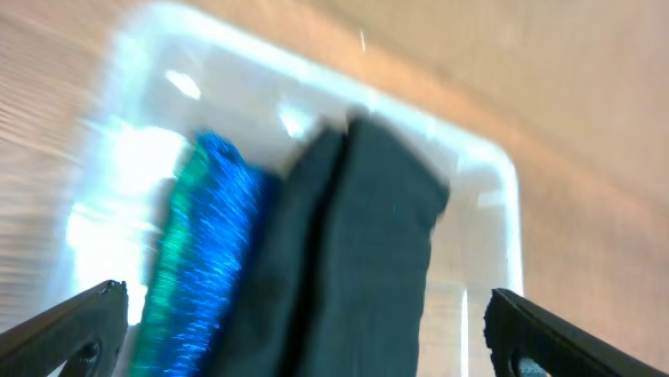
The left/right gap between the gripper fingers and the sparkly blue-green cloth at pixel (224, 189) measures 2.3in left.
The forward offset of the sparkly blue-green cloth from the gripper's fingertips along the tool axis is 6.6in.
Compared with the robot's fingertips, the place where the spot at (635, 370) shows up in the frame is lower.
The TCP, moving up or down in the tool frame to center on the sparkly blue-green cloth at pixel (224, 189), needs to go 2.3in down.
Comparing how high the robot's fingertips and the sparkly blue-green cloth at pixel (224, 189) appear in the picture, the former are lower.
